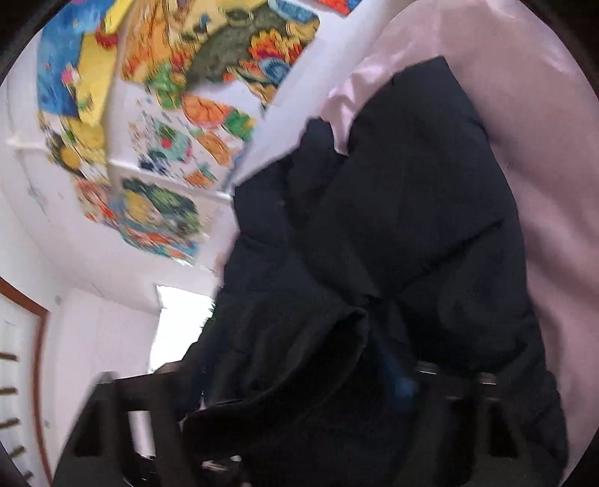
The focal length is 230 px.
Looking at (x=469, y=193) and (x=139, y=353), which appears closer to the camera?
(x=469, y=193)

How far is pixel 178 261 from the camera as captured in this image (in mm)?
1007

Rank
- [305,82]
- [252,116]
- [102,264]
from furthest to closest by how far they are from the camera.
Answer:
[102,264] > [252,116] > [305,82]

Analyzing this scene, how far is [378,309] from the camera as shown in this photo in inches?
5.98

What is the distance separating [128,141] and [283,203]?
49.4 centimetres

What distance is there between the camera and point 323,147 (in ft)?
0.758

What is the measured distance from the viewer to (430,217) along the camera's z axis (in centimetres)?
11.4

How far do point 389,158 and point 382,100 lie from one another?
0.176ft

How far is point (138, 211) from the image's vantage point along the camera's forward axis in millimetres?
676

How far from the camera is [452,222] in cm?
10.0

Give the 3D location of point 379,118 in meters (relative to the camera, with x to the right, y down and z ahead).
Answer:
(0.064, -0.110, 0.144)

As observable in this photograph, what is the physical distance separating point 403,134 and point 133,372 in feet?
8.119

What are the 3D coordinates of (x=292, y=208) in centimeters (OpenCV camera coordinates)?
(-0.4, -7.1, 30.9)

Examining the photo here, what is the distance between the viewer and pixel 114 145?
16.58 inches

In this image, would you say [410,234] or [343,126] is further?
[343,126]

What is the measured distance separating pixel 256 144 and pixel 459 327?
20.27 inches

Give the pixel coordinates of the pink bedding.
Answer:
(543,150)

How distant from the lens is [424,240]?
0.390 ft
